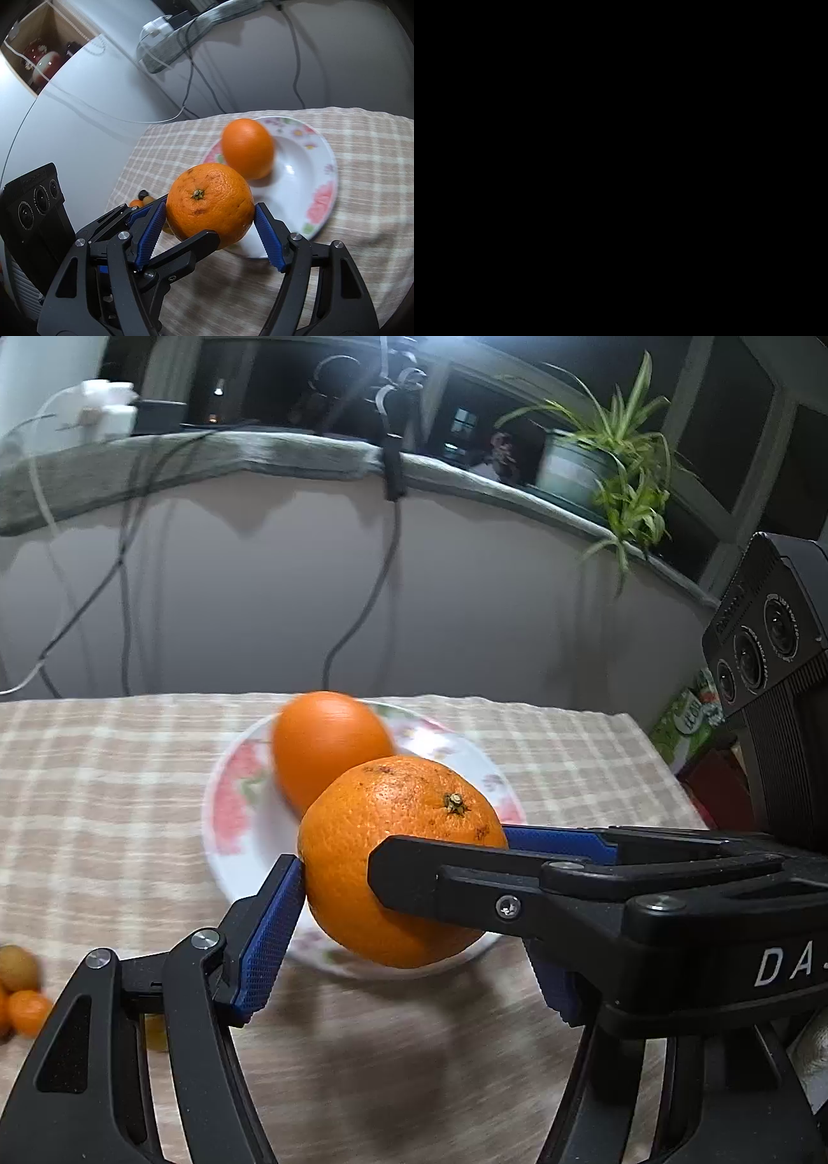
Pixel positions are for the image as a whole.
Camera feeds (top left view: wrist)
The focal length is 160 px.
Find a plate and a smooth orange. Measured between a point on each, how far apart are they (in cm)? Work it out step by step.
Plate: pixel (321, 196), depth ≈ 12.7 cm
Smooth orange: pixel (247, 149), depth ≈ 16.3 cm
Gap across the image ≈ 8.6 cm
Depth gap = 16.3 - 12.7 = 3.6 cm
Straight-line distance = √(gap across the image² + depth gap²) = √(8.6² + 3.6²) = 9.3 cm
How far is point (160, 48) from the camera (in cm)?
36.5
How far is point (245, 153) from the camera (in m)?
0.165
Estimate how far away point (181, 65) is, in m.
0.419
